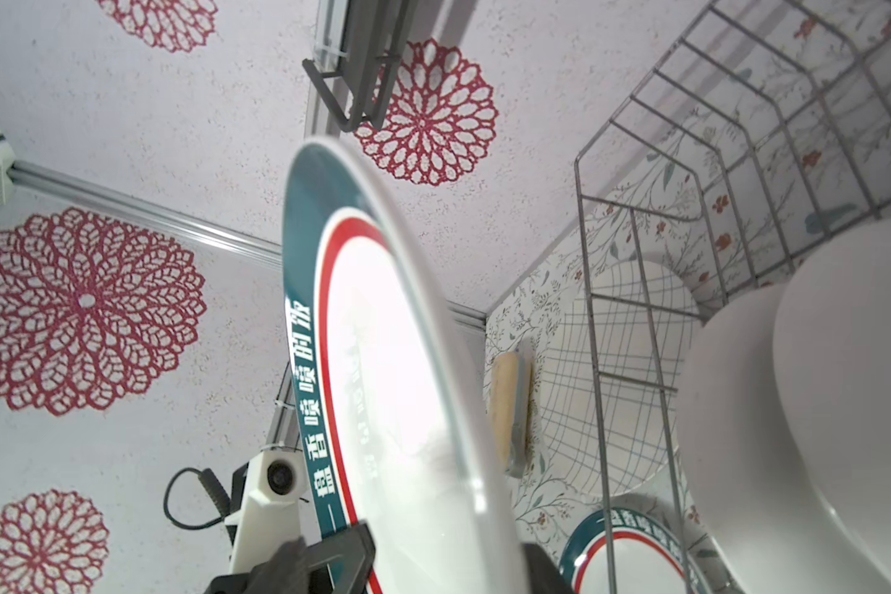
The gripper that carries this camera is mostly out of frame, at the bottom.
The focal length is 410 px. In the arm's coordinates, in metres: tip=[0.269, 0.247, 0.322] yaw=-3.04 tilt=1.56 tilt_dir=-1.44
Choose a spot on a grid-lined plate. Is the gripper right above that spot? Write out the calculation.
Grid-lined plate: pixel (636, 442)
Where the gripper would land: right of the picture
Offset right in the picture ~ -0.126 m
Offset up in the picture ~ 0.259 m
Picture right, in the arm's axes = (cos(yaw), sin(yaw)) = (cos(-3.04), sin(-3.04)) = (-0.995, -0.101)
Picture up, in the arm's axes = (-sin(yaw), cos(yaw)) = (0.101, -0.995)
Move = offset right * picture right + offset up * picture up = -0.126 * (-0.995, -0.101) + 0.259 * (0.101, -0.995) = (0.152, -0.245) m
Goal = tip + move = (0.269, 0.247) + (0.152, -0.245) = (0.421, 0.002) m
Distance to move = sqrt(0.152**2 + (-0.245)**2) = 0.288 m
Lined up (within 0.02 m)? 0.288 >= 0.02, so no
